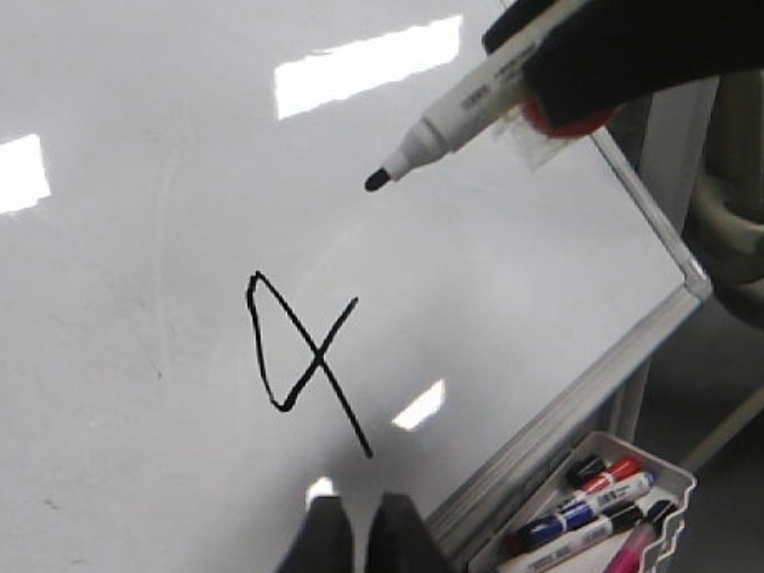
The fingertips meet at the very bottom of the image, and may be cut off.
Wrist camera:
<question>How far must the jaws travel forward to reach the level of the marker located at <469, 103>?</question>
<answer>133 millimetres more.</answer>
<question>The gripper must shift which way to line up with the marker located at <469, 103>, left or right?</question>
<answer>Right, I think.</answer>
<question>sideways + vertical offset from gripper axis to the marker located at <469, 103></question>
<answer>You'd move 32 millimetres to the right and 49 millimetres up.</answer>
